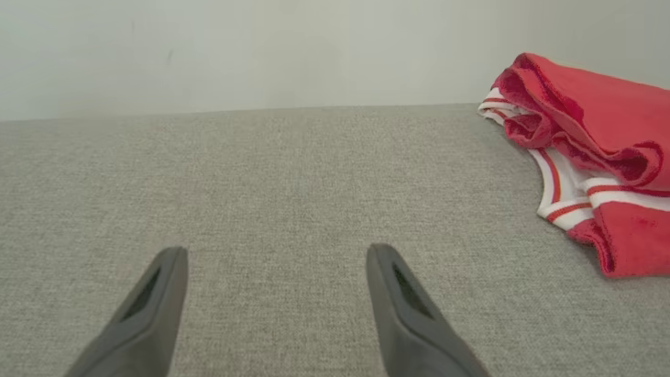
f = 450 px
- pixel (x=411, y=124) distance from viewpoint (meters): 0.313
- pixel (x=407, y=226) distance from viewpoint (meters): 0.201
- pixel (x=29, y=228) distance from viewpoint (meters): 0.192
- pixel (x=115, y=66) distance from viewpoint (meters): 0.495
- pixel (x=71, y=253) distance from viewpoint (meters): 0.177
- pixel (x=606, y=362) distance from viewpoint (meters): 0.144
